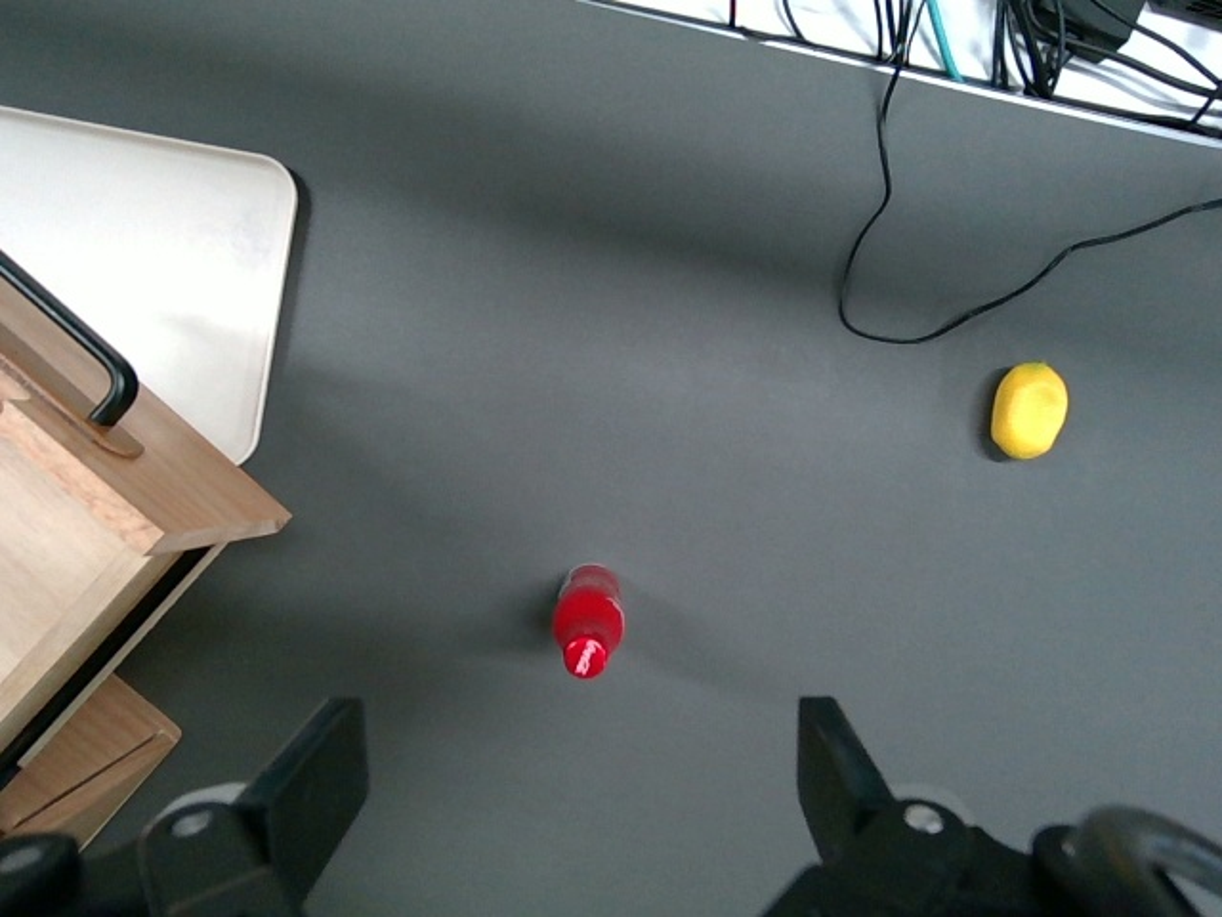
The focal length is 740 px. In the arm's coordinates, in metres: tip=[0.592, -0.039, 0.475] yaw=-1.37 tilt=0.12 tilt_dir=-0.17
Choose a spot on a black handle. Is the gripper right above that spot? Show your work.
Black handle: pixel (125, 386)
Spot straight below the gripper: (589, 509)
Offset right in the image: about -0.231 m
Offset up in the image: about 0.091 m
Image right, in the arm's axes = (cos(yaw), sin(yaw)) = (cos(-1.37), sin(-1.37)) = (0.199, -0.980)
Image up, in the arm's axes = (-sin(yaw), cos(yaw)) = (0.980, 0.199)
Move = offset right * image right + offset up * image up = -0.231 * (0.199, -0.980) + 0.091 * (0.980, 0.199) = (0.043, 0.244) m
Goal = tip + move = (0.592, -0.039) + (0.043, 0.244) = (0.635, 0.205) m
Distance to move = sqrt(0.043^2 + 0.244^2) = 0.248 m
Lined up (within 0.02 m)? 0.248 >= 0.02, so no
